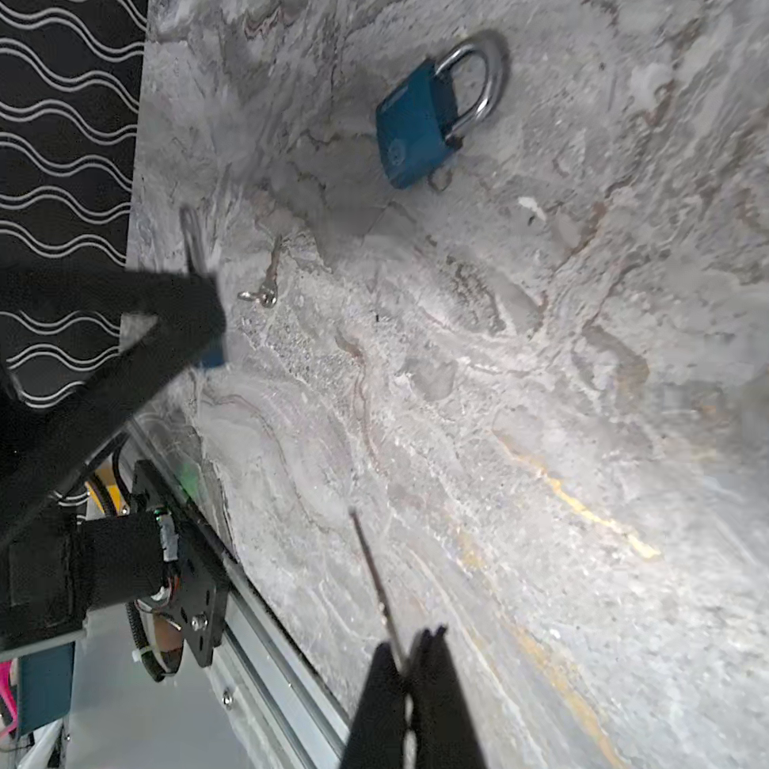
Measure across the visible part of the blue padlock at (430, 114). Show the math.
Actual size ≈ 6.4 cm
Edges: (381, 162), (503, 44)
Size in the image = √((503 - 381)² + (162 - 44)²) = 170 px
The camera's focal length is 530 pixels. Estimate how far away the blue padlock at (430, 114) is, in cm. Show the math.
Distance = focal length × actual size / size in the image = 530 × 6.4 / 170 = 20.0 cm
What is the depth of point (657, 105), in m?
0.16
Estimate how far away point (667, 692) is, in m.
0.15
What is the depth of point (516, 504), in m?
0.19
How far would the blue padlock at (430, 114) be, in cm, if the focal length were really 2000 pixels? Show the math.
Distance = focal length × actual size / size in the image = 2000 × 6.4 / 170 = 75.3 cm
